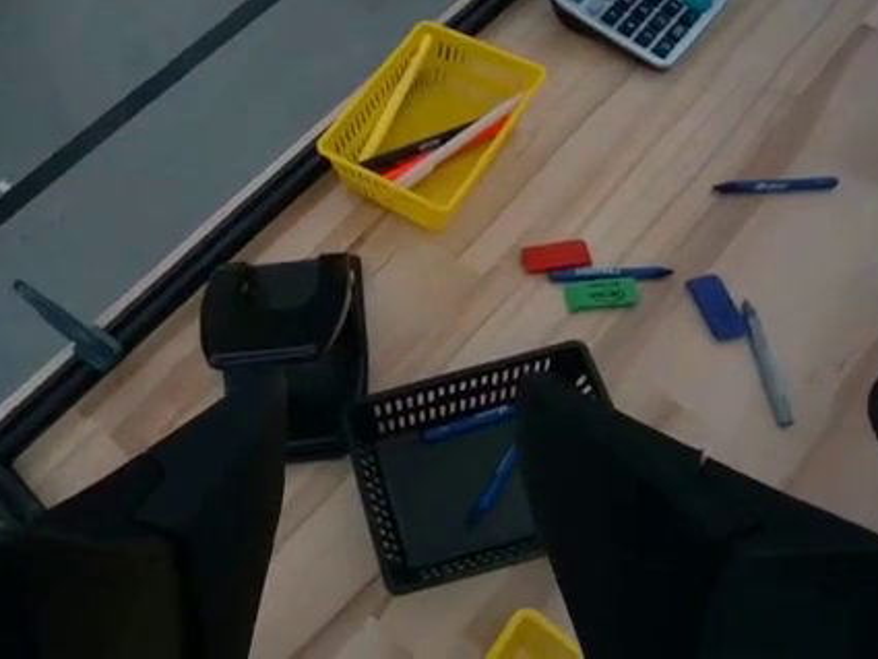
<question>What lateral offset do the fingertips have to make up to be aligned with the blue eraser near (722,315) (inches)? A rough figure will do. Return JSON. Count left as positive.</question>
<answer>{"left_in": -10}</answer>
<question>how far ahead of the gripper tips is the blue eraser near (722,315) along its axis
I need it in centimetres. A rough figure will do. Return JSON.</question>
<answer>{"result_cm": 33}</answer>
